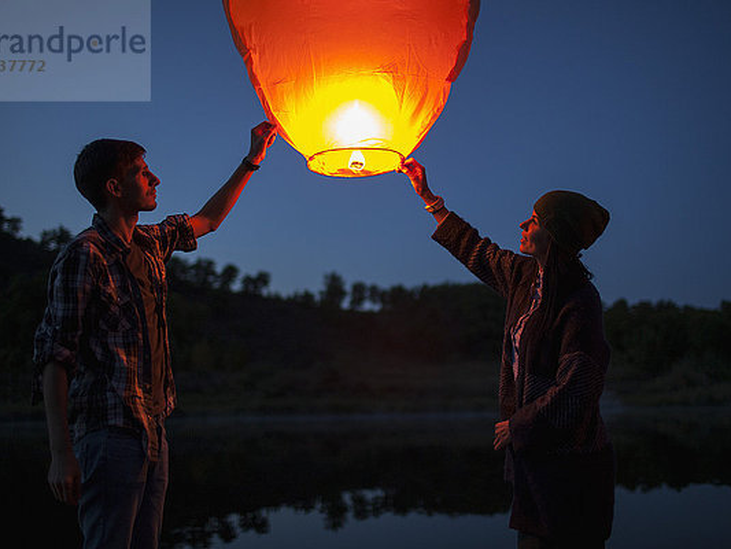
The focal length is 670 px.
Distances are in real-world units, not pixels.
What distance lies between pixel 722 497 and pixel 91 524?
5423 mm

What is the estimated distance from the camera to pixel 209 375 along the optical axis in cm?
1456

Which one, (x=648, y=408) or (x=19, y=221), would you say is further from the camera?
(x=19, y=221)

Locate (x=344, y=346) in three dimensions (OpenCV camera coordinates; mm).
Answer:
(-584, 2046, 19056)

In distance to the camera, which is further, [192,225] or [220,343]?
[220,343]

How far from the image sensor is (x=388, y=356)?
1821 cm

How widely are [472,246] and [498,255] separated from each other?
8cm

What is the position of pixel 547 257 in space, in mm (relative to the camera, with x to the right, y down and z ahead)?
(413, -39, 1524)

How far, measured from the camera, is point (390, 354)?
18.4 meters

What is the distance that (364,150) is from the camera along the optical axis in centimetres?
157

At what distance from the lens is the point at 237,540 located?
412cm

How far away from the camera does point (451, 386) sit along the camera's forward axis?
1520 centimetres

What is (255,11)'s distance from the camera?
141 centimetres

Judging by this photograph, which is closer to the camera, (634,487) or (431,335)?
(634,487)

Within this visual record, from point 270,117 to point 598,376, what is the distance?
0.94 meters

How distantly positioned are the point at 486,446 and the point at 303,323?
1308cm

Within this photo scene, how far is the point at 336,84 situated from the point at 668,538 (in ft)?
12.8

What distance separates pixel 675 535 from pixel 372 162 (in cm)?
375

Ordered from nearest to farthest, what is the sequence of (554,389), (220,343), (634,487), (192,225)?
1. (554,389)
2. (192,225)
3. (634,487)
4. (220,343)

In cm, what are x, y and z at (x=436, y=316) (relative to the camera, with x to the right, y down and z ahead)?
(206, 121, 1942)

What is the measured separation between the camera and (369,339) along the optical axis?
1954 centimetres

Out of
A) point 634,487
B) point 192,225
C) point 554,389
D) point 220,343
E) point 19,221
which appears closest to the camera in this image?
point 554,389

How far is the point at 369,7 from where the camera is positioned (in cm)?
138
